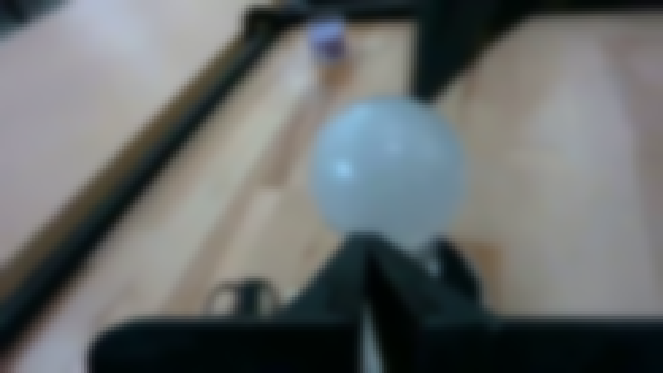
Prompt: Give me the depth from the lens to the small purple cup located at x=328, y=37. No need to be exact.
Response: 420 mm

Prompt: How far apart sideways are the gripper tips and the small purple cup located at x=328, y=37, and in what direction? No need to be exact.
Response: left 18 mm

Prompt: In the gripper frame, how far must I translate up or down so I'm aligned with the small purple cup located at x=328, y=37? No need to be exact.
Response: up 92 mm

